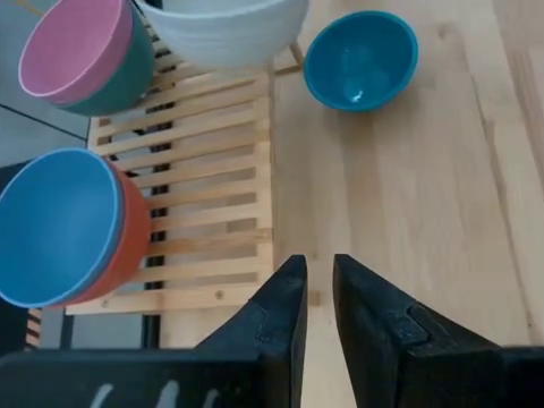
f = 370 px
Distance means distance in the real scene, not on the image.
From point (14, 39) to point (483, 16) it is 123 inches.
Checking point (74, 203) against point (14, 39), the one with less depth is point (74, 203).
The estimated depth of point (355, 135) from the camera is 21 inches.
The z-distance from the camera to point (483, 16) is 20 inches.
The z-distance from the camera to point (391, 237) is 19 inches.
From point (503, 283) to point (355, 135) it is 11 inches.
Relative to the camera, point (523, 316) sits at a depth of 15 inches.
